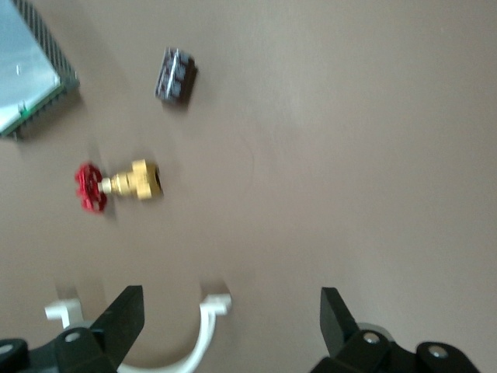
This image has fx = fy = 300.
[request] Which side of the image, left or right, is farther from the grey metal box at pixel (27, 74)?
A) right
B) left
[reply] A
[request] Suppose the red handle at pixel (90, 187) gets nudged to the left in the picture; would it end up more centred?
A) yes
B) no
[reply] B
